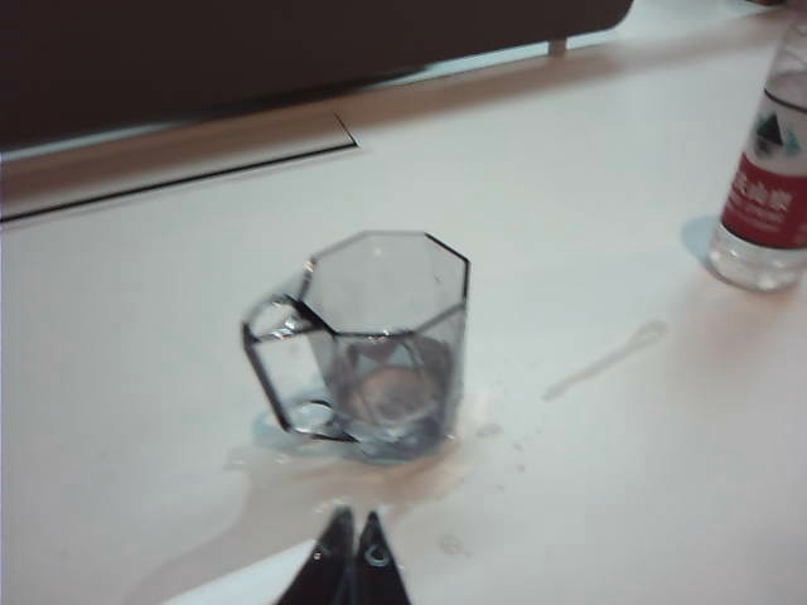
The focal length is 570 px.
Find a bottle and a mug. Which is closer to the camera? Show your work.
Bottle: pixel (758, 252), depth ≈ 37.4 cm
Mug: pixel (376, 305), depth ≈ 31.3 cm
Depths: 31.3 < 37.4
Answer: mug
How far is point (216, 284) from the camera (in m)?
0.43
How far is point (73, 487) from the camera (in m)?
0.31
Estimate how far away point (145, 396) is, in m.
0.35
